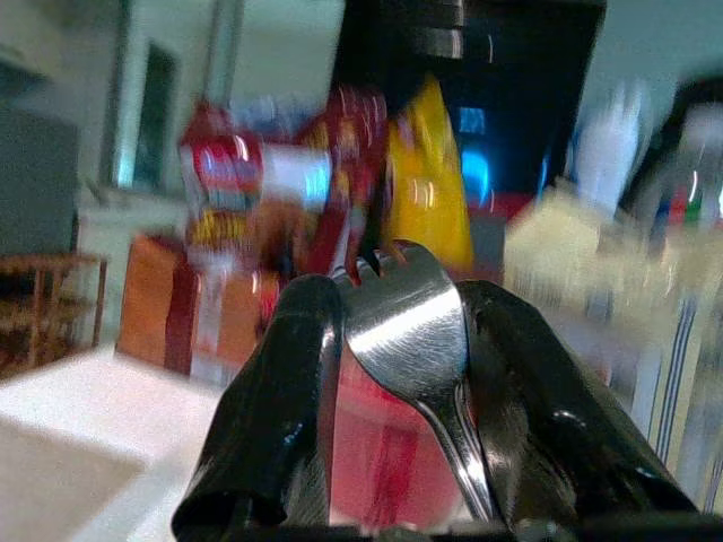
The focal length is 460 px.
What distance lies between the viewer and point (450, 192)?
362mm

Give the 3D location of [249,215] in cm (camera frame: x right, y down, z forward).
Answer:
(-9.4, -4.5, 38.6)

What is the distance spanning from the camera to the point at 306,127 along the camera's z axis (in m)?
0.390

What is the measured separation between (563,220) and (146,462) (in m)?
0.332

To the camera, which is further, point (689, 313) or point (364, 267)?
point (689, 313)

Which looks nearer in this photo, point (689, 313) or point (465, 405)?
point (465, 405)

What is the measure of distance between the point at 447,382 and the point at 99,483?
10.33 inches

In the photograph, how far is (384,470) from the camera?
252 mm

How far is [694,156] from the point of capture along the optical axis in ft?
1.110

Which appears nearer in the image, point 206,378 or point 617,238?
point 617,238

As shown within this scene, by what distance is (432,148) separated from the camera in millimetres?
360

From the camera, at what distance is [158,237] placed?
0.429 metres

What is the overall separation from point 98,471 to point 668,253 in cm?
36.3

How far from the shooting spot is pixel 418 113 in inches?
14.24

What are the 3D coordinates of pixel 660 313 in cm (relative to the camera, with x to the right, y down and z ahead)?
(15.3, 2.3, 23.2)

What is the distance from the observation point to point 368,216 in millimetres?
382

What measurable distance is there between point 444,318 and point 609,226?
0.904ft

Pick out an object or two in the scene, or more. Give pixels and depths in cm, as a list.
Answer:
- shiny steel fork [414,332]: 9.5 cm
